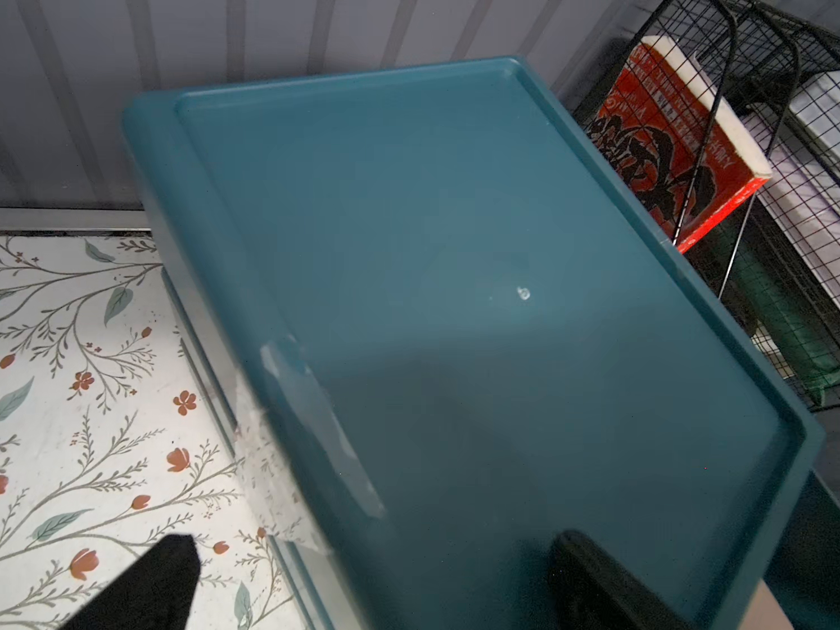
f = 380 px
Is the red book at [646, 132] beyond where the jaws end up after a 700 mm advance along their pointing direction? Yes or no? no
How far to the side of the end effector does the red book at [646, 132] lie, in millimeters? 230 right
